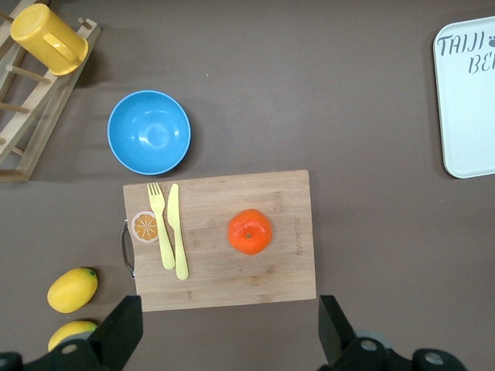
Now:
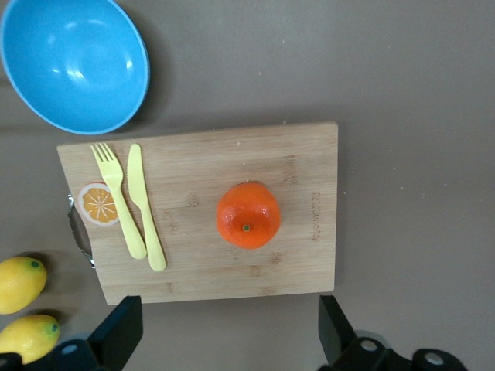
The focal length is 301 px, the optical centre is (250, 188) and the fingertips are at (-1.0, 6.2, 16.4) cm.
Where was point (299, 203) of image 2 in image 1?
[286, 226]
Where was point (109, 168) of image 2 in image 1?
[156, 200]
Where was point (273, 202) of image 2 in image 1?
[267, 222]
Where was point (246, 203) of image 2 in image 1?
[248, 219]
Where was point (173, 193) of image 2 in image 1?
[198, 218]
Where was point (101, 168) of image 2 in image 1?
[151, 200]
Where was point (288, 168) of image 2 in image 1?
[277, 200]
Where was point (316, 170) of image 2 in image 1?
[296, 201]
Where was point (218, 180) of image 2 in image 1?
[229, 209]
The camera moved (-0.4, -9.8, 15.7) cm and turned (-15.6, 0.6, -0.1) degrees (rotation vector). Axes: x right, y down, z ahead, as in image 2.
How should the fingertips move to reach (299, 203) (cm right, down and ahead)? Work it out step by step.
Same point in image 1: (286, 226)
Lens distortion: small
With the camera's turn undone = (286, 226) rotated by (15.6, -0.6, 0.1) degrees = (283, 144)
Parallax in y = 144 - 203 = -59 px
Pixels from centre = 144 - 188 = -44 px
Depth = (focal length × move down - pixels from centre × move ahead) / parallax = (301 × (-9.8) - (-44) × 15.7) / (-59) = (-2949.8 - (-690.8)) / (-59) = -2259 / (-59) = 38.3 cm
Right of the camera = (x - centre x) × depth / focal length = (299 - 250) × 38.3 / 301 = 6.2 cm
Down from the camera = (y - centre y) × depth / focal length = (203 - 188) × 38.3 / 301 = 1.9 cm
Offset = (right, down, depth) - fingertips = (6.2, 1.9, 38.3) - (-1.0, 6.2, 16.4) = (7.2, -4.3, 21.9) cm
Between the fingers? no
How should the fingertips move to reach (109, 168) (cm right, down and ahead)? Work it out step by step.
Same point in image 1: (156, 200)
Lens distortion: small
With the camera's turn undone = (156, 200) rotated by (15.6, -0.6, 0.1) degrees = (150, 116)
Parallax in y = 116 - 168 = -52 px
Pixels from centre = 116 - 188 = -72 px
Depth = (focal length × move down - pixels from centre × move ahead) / parallax = (301 × (-9.8) - (-72) × 15.7) / (-52) = (-2949.8 - (-1130.4)) / (-52) = -1819.4 / (-52) = 35.0 cm
Right of the camera = (x - centre x) × depth / focal length = (109 - 250) × 35.0 / 301 = -16.4 cm
Down from the camera = (y - centre y) × depth / focal length = (168 - 188) × 35.0 / 301 = -2.3 cm
Offset = (right, down, depth) - fingertips = (-16.4, -2.3, 35.0) - (-1.0, 6.2, 16.4) = (-15.4, -8.5, 18.6) cm
Between the fingers? no
